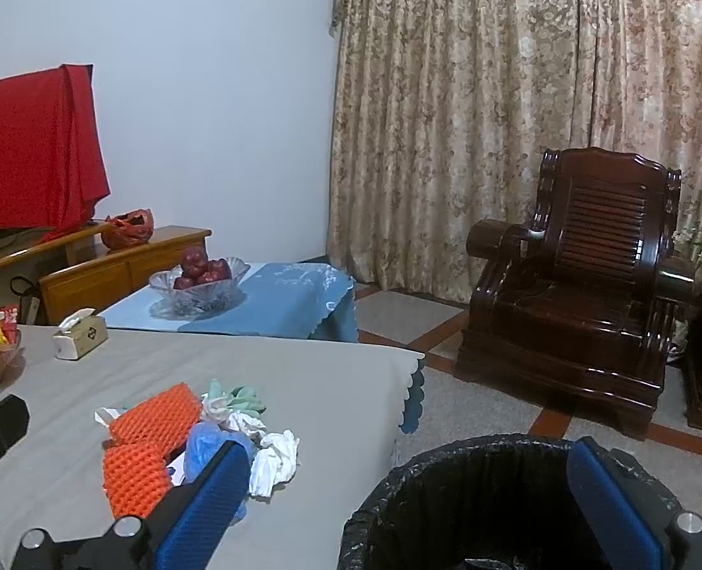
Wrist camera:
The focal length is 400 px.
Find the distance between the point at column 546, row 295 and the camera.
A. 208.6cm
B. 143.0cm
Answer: B.
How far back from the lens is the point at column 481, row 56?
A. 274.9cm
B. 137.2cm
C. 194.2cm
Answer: C.
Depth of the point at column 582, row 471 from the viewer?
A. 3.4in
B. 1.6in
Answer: A.
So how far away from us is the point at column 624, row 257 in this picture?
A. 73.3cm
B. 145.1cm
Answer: B.
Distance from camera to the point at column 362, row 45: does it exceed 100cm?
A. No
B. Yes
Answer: B.
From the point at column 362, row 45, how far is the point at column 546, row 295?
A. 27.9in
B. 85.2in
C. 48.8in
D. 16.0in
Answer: B.
